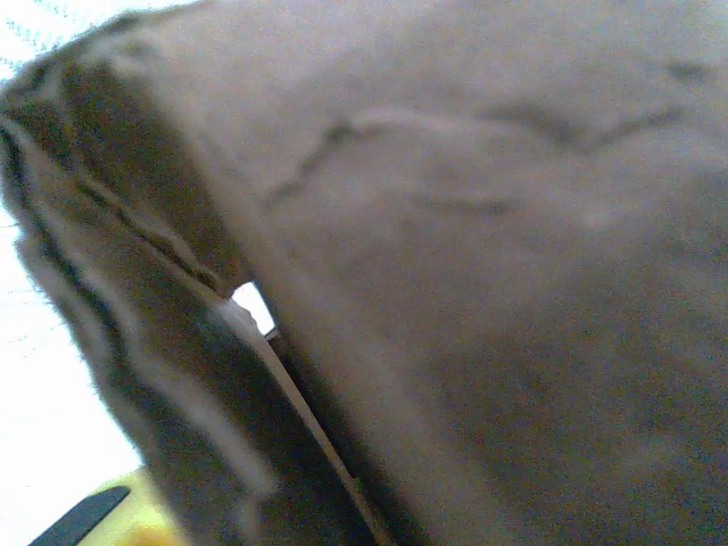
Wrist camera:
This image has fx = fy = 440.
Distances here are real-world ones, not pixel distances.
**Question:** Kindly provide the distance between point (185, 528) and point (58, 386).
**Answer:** around 13.4 cm

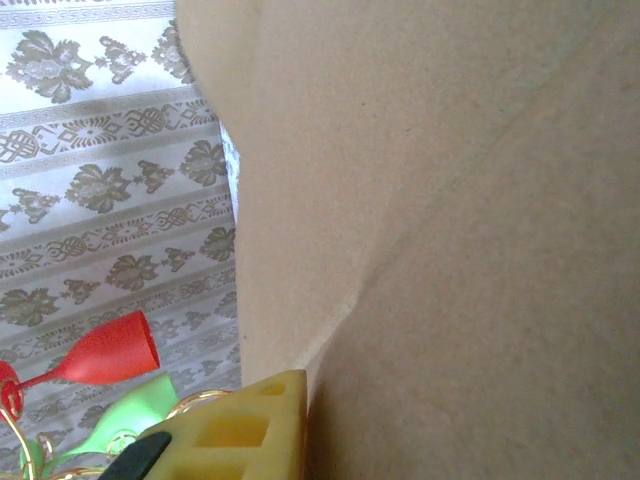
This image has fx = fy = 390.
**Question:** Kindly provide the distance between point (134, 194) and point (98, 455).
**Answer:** around 32.3 cm

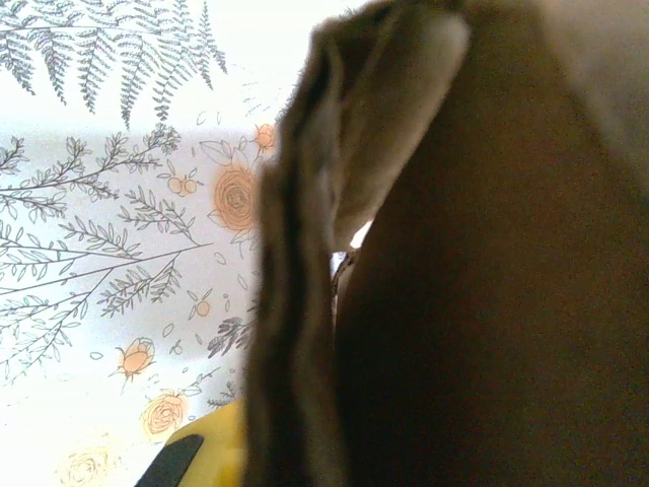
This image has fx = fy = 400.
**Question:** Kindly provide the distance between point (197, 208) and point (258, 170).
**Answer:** around 6.0 cm

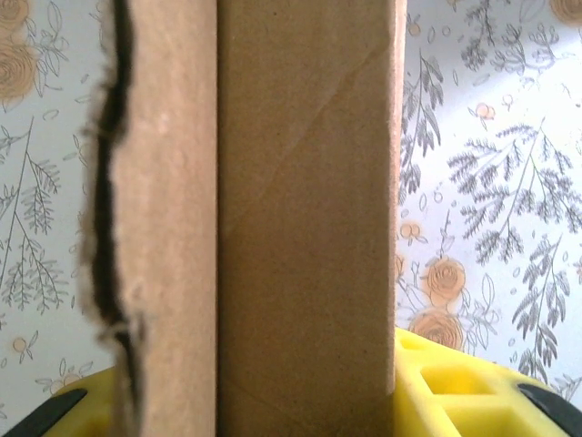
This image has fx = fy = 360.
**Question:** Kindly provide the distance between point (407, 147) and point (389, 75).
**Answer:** around 19.1 cm

